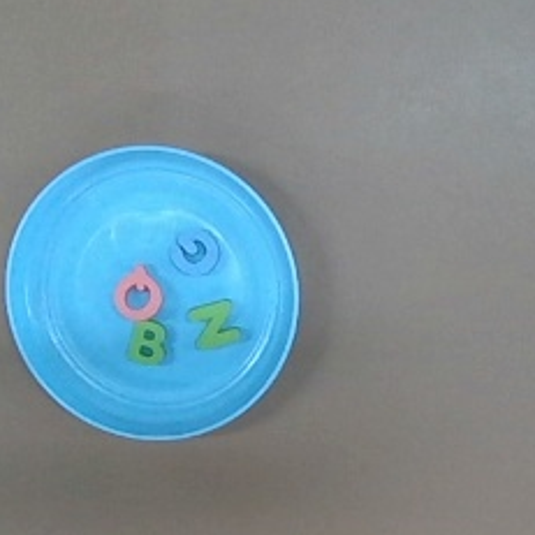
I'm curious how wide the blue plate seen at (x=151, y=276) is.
195 mm.
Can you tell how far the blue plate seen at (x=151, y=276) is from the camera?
615 mm.
